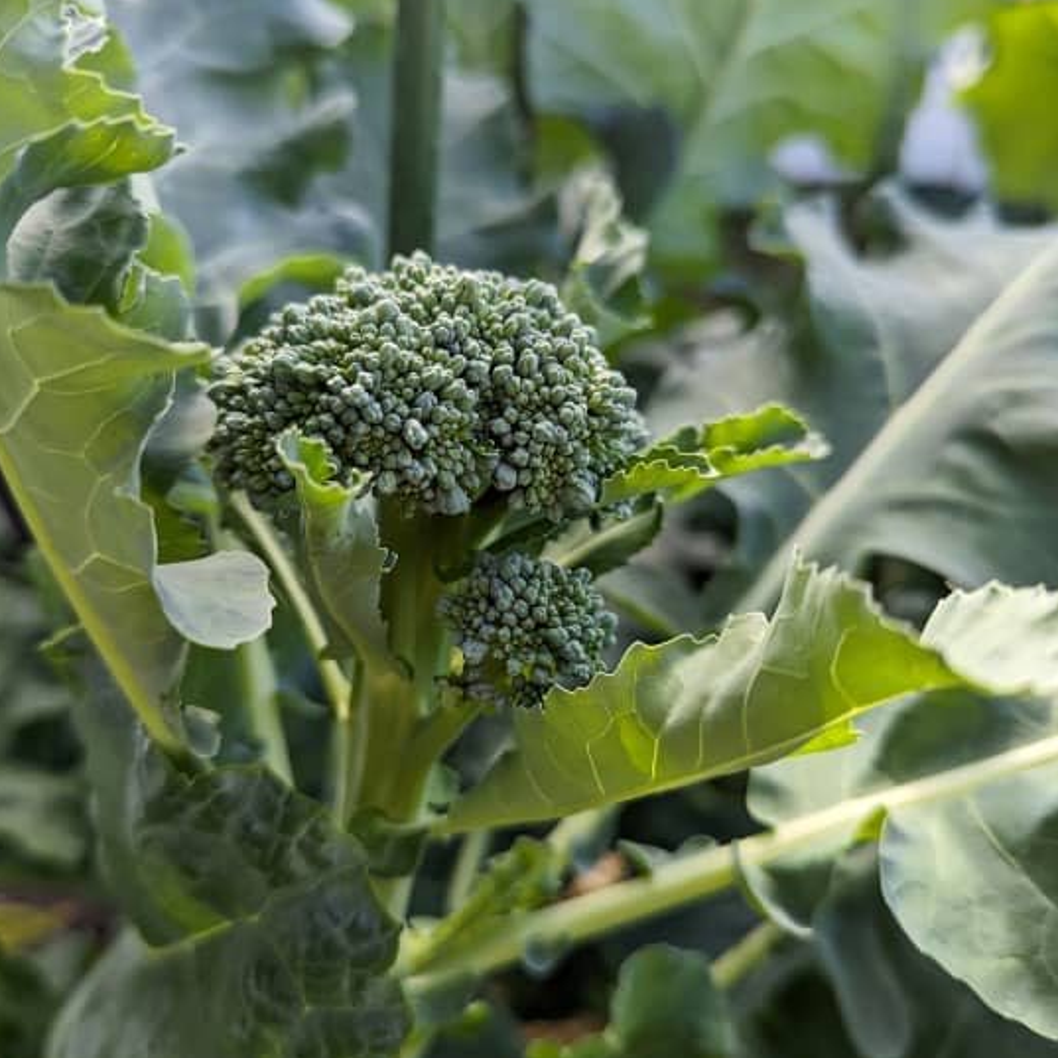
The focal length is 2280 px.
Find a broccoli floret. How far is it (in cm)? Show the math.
Location: (432, 393)
Edges: (215, 385), (633, 404)
Apparent size = √((633 - 215)² + (404 - 385)²) = 418 px
True size ≈ 7.4 cm
Distance = focal length · true size / apparent size = 2280 · 7.4 / 418 = 40.4 cm
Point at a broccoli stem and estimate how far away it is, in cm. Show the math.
Location: (412, 684)
Edges: (389, 814), (424, 515)
Apparent size = √((424 - 389)² + (814 - 515)²) = 301 px
True size ≈ 5.8 cm
Distance = focal length · true size / apparent size = 2280 · 5.8 / 301 = 43.9 cm
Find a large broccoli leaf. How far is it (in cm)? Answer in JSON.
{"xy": [759, 694], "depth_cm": 37.8}
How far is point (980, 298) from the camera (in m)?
0.548
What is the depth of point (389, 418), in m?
0.393
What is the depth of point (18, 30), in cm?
36.6
